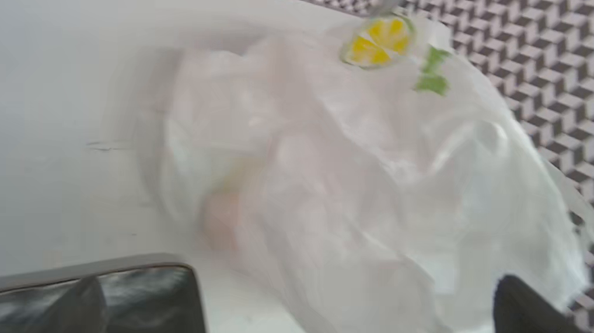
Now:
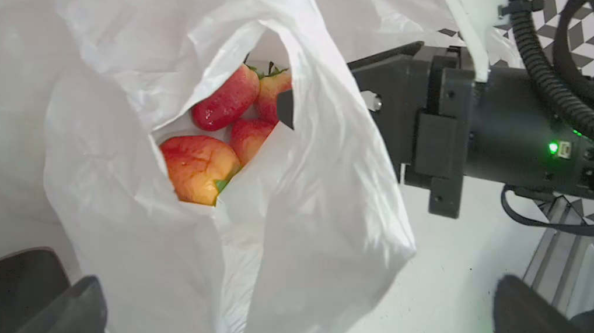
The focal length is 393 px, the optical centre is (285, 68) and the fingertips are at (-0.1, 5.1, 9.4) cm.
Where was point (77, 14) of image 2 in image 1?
[330, 100]
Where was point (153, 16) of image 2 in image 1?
[380, 110]
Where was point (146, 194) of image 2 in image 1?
[372, 232]
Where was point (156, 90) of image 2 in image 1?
[401, 163]
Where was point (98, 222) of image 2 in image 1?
[321, 242]
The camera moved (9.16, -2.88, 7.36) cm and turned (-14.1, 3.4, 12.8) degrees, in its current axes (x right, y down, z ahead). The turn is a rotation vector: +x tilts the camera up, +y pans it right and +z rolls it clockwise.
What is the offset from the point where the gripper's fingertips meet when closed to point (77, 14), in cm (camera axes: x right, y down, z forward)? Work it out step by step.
Same point in image 1: (330, 100)
Lens distortion: small
Corrected for the turn = (330, 100) rotated by (14.1, -3.4, -12.8) degrees = (302, -5)
Parallax in x = 302 - 77 = 225 px
Pixels from centre = 302 - 285 = 17 px
Depth = (focal length * move right - pixels from centre * move ahead) / parallax = (393 * 9.16 - 17 * 7.36) / 225 = (3599.88 - 125.12) / 225 = 3474.76 / 225 = 15.4 cm
Right of the camera ~ -8.2 cm
Down from the camera ~ -2.0 cm
Offset = (right, down, depth) - fingertips = (-8.2, -2.0, 15.4) - (-0.1, 5.1, 9.4) = (-8.1, -7.1, 6.0) cm
Between the fingers? no
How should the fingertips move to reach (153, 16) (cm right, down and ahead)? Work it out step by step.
Same point in image 1: (380, 110)
Lens distortion: small
Corrected for the turn = (380, 110) rotated by (14.1, -3.4, -12.8) degrees = (353, -6)
Parallax in x = 353 - 153 = 200 px
Pixels from centre = 353 - 285 = 68 px
Depth = (focal length * move right - pixels from centre * move ahead) / parallax = (393 * 9.16 - 68 * 7.36) / 200 = (3599.88 - 500.48) / 200 = 3099.4 / 200 = 15.5 cm
Right of the camera ~ -5.2 cm
Down from the camera ~ -1.9 cm
Offset = (right, down, depth) - fingertips = (-5.2, -1.9, 15.5) - (-0.1, 5.1, 9.4) = (-5.1, -7.0, 6.1) cm
Between the fingers? no
